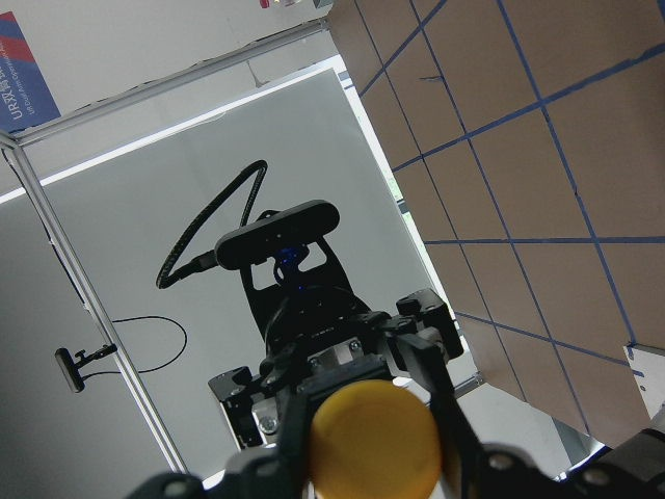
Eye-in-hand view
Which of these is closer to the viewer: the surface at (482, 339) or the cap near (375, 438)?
the cap near (375, 438)
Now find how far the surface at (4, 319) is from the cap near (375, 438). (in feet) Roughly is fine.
8 ft
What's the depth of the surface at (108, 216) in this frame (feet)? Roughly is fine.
7 ft
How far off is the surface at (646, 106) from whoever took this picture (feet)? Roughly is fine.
2 ft
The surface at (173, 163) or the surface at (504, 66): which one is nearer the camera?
the surface at (504, 66)
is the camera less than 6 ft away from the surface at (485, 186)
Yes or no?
yes
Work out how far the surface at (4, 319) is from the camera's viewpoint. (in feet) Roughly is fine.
7 ft
